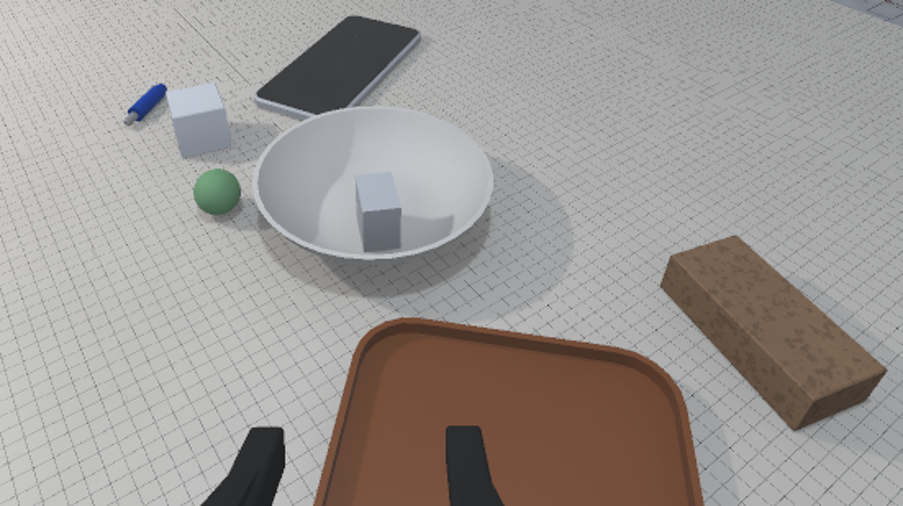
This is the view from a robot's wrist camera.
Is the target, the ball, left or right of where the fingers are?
Left.

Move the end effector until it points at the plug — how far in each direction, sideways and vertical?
177 mm left / 57 mm up.

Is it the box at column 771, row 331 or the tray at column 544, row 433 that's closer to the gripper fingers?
The tray.

